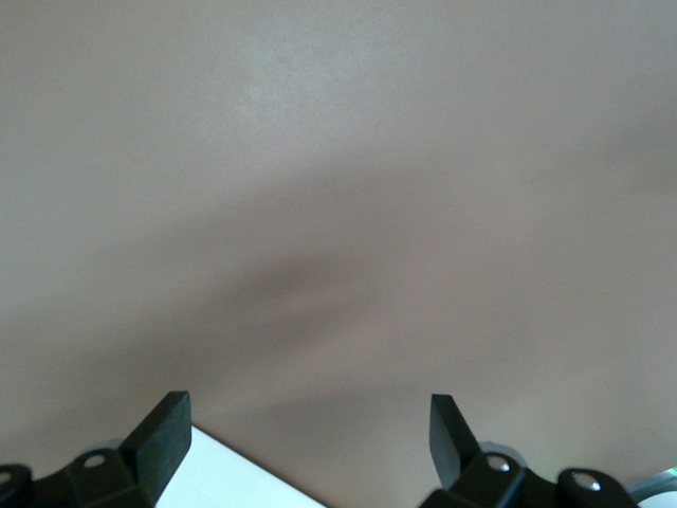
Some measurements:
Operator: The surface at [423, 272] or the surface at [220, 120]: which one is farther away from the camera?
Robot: surface at [423, 272]
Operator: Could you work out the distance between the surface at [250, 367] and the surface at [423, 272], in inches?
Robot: 8.0
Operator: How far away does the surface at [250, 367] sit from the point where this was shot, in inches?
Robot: 16.6
